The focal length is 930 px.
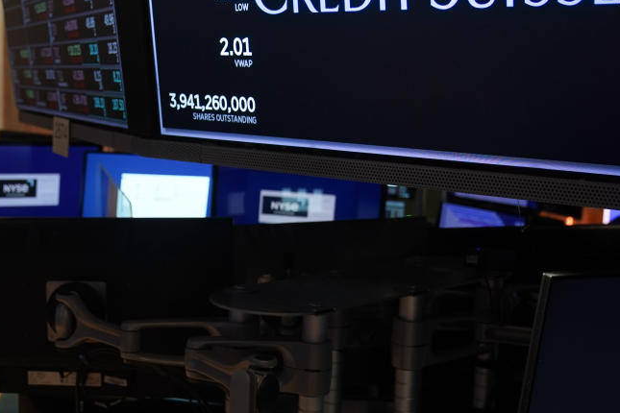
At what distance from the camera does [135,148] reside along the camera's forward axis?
7.63 ft

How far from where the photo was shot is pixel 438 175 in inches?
59.9

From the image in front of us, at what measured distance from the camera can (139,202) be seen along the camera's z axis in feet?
11.6

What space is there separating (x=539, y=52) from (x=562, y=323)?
43 cm

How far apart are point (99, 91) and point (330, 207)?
1316 mm

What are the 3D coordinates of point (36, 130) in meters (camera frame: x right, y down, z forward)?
(-2.33, -0.65, 7.78)

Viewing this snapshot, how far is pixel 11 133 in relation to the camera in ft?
15.4

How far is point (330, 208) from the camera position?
3.68 meters

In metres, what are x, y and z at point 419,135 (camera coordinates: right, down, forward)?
(0.18, -0.12, 1.54)

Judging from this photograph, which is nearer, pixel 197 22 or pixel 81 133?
pixel 197 22

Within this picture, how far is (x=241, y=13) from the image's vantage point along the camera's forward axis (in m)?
1.86

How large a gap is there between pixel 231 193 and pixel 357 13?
82.5 inches

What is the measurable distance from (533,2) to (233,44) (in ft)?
2.40

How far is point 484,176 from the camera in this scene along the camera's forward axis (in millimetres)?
1451

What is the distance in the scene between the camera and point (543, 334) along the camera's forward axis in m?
1.47

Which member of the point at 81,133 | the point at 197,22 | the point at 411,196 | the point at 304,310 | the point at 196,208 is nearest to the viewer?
the point at 304,310

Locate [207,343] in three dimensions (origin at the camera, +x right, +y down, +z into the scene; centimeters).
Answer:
(-16, 22, 149)

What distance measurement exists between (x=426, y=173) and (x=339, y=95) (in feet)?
0.78

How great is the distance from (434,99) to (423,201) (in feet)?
9.74

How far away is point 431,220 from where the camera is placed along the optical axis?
4973mm

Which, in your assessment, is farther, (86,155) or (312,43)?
(86,155)

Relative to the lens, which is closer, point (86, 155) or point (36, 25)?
point (36, 25)

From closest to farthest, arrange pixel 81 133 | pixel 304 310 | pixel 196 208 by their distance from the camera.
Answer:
pixel 304 310, pixel 81 133, pixel 196 208
